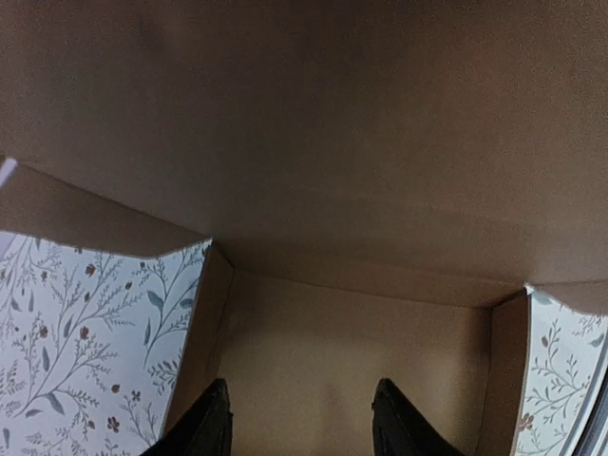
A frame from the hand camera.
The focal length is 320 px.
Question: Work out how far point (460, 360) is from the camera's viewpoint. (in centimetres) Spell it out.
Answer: Twenty-four centimetres.

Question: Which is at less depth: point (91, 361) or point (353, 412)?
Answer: Point (353, 412).

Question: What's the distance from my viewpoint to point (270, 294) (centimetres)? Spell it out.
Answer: Twenty-nine centimetres.

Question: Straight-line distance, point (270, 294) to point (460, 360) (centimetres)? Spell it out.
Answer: Eighteen centimetres.

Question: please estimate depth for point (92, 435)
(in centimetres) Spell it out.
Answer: Twenty-four centimetres.

